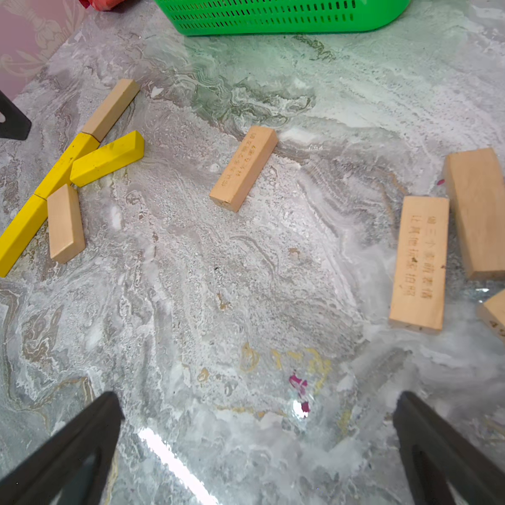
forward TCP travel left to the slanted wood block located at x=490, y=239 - 8 centimeters
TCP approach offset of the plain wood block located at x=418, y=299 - 6 centimeters
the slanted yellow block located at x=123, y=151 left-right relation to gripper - left
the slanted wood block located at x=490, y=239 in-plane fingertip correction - right 13 centimeters, then up 2 centimeters
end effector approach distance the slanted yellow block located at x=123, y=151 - 26 centimeters
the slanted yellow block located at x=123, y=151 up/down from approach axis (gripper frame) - up 4 centimeters
